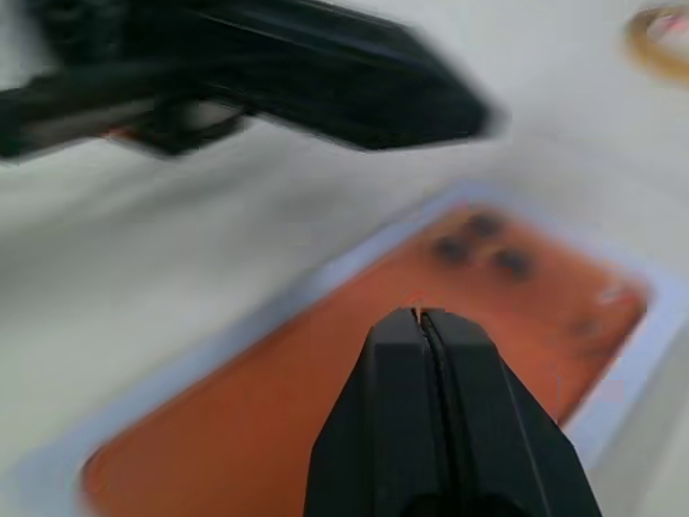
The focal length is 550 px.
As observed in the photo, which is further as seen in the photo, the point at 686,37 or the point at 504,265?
the point at 686,37

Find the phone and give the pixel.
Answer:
[254,430]

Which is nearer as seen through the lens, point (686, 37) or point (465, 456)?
point (465, 456)

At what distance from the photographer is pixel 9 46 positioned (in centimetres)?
14.6

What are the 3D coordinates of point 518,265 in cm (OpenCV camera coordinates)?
(6.4, 0.3, 20.0)

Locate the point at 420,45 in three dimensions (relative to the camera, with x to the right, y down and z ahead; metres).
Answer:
(0.018, -0.050, 0.131)

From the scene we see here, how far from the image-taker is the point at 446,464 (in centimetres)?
6.2

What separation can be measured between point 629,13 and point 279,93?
37.3 centimetres

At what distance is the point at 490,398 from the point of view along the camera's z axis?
0.217 feet

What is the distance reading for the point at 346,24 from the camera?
0.132 m

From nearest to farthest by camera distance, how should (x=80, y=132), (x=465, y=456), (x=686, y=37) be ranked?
(x=465, y=456) → (x=80, y=132) → (x=686, y=37)

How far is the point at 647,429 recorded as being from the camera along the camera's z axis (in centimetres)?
16.4

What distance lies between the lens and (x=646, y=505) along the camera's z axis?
150 millimetres

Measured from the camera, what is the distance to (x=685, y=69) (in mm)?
331

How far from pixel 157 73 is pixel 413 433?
0.369 ft

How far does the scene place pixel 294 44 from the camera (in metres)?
0.129

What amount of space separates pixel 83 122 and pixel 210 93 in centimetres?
3.3

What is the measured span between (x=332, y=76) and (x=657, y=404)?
0.141 metres
